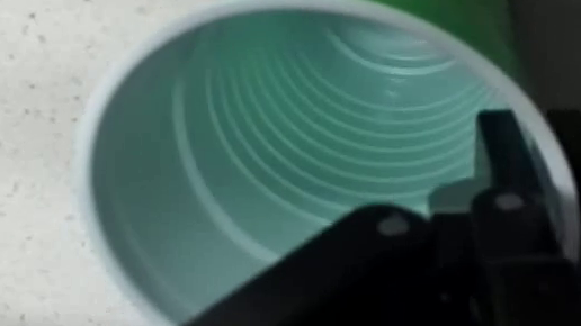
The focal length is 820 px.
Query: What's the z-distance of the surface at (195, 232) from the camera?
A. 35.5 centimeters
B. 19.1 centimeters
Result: B
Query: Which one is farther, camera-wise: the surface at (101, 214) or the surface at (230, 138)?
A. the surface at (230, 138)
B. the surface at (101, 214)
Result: A
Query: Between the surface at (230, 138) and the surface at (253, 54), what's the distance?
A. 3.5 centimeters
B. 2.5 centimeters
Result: B
